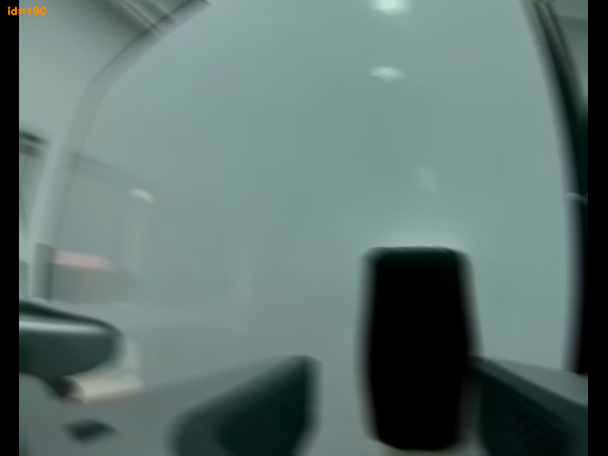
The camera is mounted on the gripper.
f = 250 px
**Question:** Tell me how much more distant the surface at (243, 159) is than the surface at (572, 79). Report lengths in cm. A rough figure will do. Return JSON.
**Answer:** {"answer_cm": 14}

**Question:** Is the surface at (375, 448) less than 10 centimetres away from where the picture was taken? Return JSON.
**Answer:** {"answer": false}

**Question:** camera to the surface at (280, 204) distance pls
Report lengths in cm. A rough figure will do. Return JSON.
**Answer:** {"answer_cm": 21}

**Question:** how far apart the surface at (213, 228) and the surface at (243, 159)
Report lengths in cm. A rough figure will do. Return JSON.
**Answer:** {"answer_cm": 7}

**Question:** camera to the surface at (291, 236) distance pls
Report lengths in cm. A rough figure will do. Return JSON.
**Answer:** {"answer_cm": 20}

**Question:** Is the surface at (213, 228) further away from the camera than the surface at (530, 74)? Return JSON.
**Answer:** {"answer": true}

